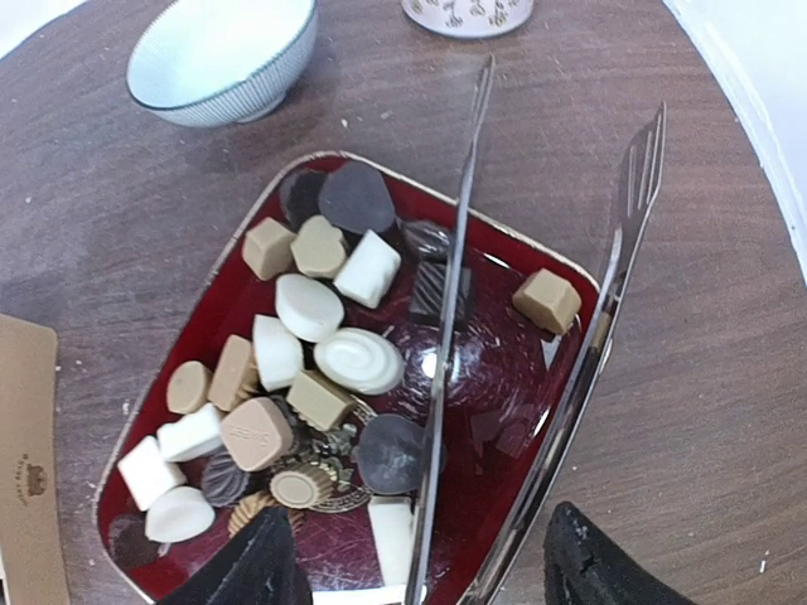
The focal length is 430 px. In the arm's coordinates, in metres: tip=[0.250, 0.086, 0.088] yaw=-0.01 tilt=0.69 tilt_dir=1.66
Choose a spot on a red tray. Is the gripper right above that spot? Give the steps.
Red tray: pixel (505, 378)
Spot straight below the gripper: (429, 488)
Gap right in the image ~ 0.032 m
Gap up in the image ~ 0.042 m
Image right, in the arm's axes = (cos(yaw), sin(yaw)) = (cos(-0.01), sin(-0.01)) = (1.000, -0.010)
Image up, in the arm's axes = (-sin(yaw), cos(yaw)) = (0.010, 1.000)
Move = gap right * image right + gap up * image up = 0.032 * (1.000, -0.010) + 0.042 * (0.010, 1.000) = (0.032, 0.042) m
Goal = tip + move = (0.250, 0.086) + (0.032, 0.042) = (0.282, 0.128) m
Length of the move = sqrt(0.032**2 + 0.042**2) = 0.053 m
Lined up (within 0.02 m)? 0.053 >= 0.02, so no
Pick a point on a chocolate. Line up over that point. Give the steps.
Chocolate: pixel (361, 362)
Spot straight below the gripper: (429, 488)
Gap right in the image ~ -0.026 m
Gap up in the image ~ 0.049 m
Image right, in the arm's axes = (cos(yaw), sin(yaw)) = (cos(-0.01), sin(-0.01)) = (1.000, -0.010)
Image up, in the arm's axes = (-sin(yaw), cos(yaw)) = (0.010, 1.000)
Move = gap right * image right + gap up * image up = -0.026 * (1.000, -0.010) + 0.049 * (0.010, 1.000) = (-0.026, 0.049) m
Goal = tip + move = (0.250, 0.086) + (-0.026, 0.049) = (0.224, 0.135) m
Length of the move = sqrt((-0.026)**2 + 0.049**2) = 0.055 m
Lined up already (within 0.02 m)? 0.055 >= 0.02, so no
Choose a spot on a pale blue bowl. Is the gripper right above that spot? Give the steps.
Pale blue bowl: pixel (222, 51)
Spot straight below the gripper: (429, 488)
Gap right in the image ~ -0.119 m
Gap up in the image ~ 0.235 m
Image right, in the arm's axes = (cos(yaw), sin(yaw)) = (cos(-0.01), sin(-0.01)) = (1.000, -0.010)
Image up, in the arm's axes = (-sin(yaw), cos(yaw)) = (0.010, 1.000)
Move = gap right * image right + gap up * image up = -0.119 * (1.000, -0.010) + 0.235 * (0.010, 1.000) = (-0.117, 0.236) m
Goal = tip + move = (0.250, 0.086) + (-0.117, 0.236) = (0.133, 0.322) m
Length of the move = sqrt((-0.117)**2 + 0.236**2) = 0.263 m
Lined up (within 0.02 m)? 0.263 >= 0.02, so no
